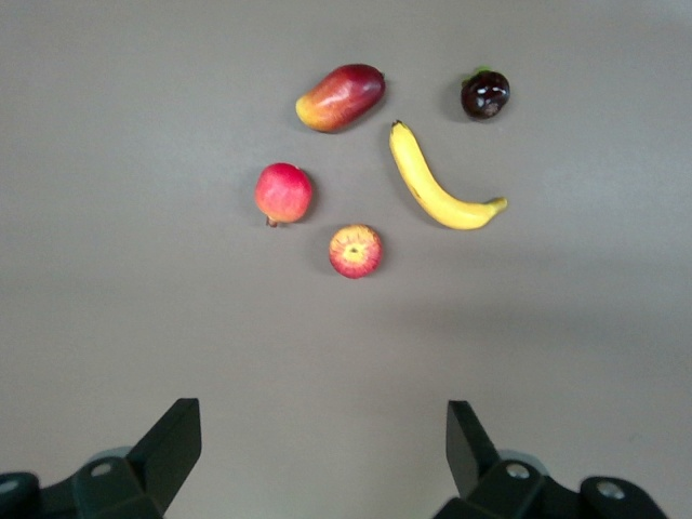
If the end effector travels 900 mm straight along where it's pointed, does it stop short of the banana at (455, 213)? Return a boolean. False
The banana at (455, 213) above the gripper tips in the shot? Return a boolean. True
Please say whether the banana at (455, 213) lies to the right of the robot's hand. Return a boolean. True
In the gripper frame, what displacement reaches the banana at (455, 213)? Right: 153 mm, up: 95 mm, forward: 411 mm
